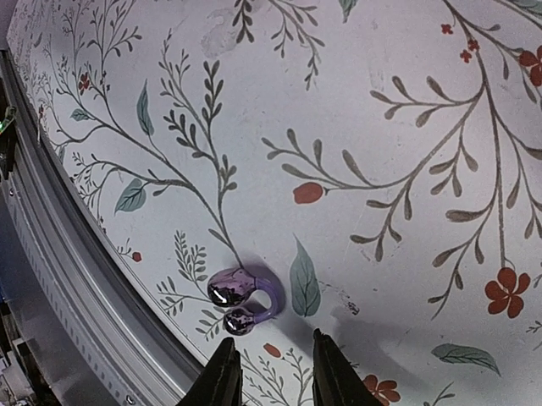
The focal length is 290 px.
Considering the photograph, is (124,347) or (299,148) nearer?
(299,148)

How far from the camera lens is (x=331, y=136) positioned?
0.090 meters

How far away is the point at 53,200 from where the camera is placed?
197 millimetres

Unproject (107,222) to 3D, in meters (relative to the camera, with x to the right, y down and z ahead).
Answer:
(-0.098, 0.013, 0.154)

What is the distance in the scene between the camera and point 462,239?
0.076m

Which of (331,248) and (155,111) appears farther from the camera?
(155,111)

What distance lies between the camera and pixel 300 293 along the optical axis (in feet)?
0.339

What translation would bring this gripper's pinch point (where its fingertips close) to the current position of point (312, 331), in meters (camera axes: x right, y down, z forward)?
(0.014, -0.002, 0.010)

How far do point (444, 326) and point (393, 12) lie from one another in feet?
0.349

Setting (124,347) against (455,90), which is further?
(124,347)

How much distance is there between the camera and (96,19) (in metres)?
0.143

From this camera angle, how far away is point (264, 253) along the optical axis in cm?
10.8

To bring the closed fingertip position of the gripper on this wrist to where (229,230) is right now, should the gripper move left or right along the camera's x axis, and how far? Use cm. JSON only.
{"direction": "left", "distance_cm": 1.8}

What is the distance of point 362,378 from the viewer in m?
0.096

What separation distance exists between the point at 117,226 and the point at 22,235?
0.239 m

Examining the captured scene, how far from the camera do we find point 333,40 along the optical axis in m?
0.085

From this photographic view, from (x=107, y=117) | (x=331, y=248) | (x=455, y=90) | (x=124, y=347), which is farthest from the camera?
(x=124, y=347)

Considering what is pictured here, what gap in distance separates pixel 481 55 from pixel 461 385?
0.116m

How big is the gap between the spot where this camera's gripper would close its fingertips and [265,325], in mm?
20

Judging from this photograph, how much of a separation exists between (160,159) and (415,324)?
0.411 feet

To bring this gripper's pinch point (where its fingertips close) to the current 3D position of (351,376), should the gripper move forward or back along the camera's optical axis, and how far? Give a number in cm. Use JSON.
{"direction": "back", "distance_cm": 2.9}

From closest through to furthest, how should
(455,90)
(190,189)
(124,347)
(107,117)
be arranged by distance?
(455,90) → (190,189) → (107,117) → (124,347)

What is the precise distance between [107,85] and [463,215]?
18.2 cm

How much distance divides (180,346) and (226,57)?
0.168m

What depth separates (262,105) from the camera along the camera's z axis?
100 millimetres

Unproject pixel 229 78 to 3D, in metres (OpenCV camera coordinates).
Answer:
(-0.017, -0.047, 0.104)

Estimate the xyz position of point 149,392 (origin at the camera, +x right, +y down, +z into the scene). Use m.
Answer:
(-0.092, 0.145, 0.171)
